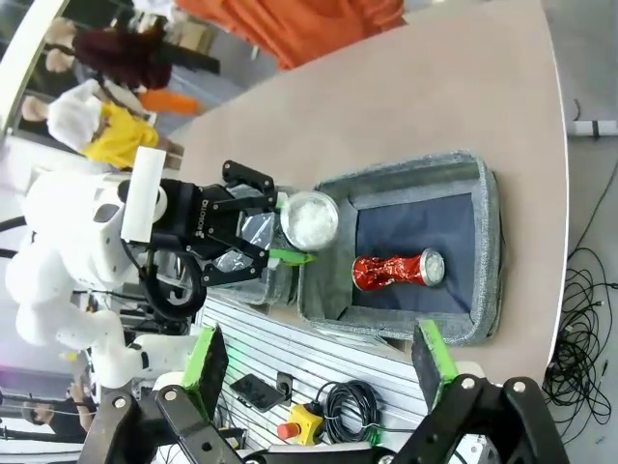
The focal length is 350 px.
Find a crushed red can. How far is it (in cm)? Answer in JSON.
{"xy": [423, 270], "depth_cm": 43.3}
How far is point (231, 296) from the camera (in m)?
0.690
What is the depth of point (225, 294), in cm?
70.6
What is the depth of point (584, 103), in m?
0.972
